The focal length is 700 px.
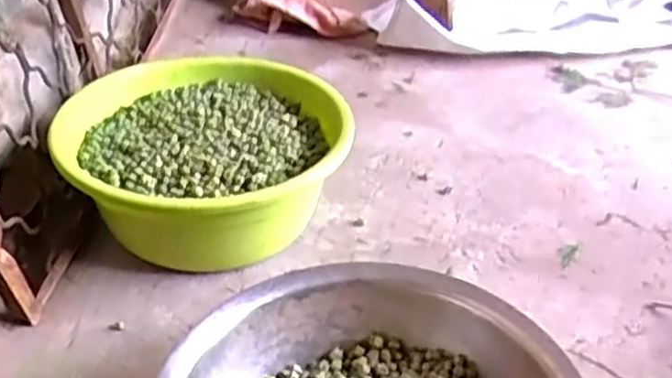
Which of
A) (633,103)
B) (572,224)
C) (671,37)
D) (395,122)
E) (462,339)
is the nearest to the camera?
(462,339)

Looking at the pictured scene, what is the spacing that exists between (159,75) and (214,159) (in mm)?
262

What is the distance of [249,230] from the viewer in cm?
95.9

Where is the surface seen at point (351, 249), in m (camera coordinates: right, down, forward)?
(0.025, 0.097, 1.124)

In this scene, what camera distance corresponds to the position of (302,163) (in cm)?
104.9

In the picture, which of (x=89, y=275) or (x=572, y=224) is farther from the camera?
(x=572, y=224)

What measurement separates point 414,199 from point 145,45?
2.682ft

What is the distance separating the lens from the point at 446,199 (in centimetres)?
124.2

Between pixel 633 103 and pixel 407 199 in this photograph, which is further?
pixel 633 103

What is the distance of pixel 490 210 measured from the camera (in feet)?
3.953

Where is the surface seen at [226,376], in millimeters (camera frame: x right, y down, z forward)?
(-126, 218, 809)

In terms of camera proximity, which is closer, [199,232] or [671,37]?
[199,232]

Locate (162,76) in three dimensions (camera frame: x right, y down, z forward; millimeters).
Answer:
(-297, -193, 1203)

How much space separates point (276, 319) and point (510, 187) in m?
0.604

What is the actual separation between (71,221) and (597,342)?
2.681 feet

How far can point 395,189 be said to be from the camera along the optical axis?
124.1 centimetres

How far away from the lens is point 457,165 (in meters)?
1.308

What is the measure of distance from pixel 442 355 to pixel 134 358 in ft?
1.308

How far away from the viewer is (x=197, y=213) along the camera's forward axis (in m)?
0.907

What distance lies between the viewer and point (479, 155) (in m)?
1.346

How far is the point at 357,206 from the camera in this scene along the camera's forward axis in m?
1.189

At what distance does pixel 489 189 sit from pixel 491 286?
269mm

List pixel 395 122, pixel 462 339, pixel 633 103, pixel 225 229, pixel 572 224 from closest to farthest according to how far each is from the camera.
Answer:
pixel 462 339 < pixel 225 229 < pixel 572 224 < pixel 395 122 < pixel 633 103
